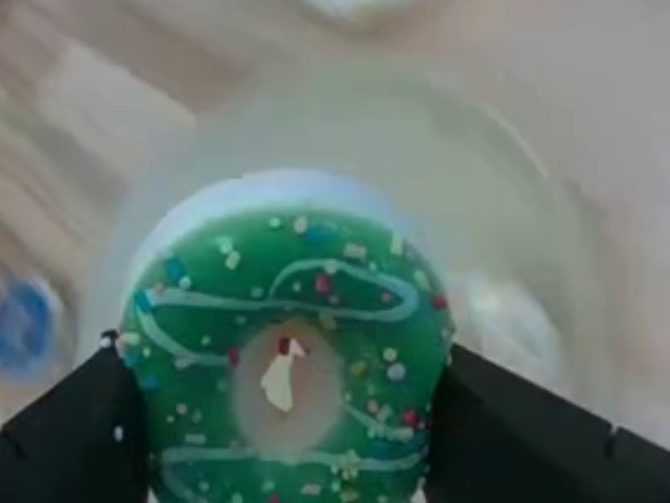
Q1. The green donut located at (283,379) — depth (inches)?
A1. about 3.8 in

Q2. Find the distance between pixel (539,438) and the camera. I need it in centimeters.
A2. about 7.8 cm

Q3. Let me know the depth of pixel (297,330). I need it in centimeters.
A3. about 9.5 cm

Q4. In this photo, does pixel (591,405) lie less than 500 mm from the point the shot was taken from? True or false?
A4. true

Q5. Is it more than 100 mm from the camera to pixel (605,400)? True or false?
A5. true

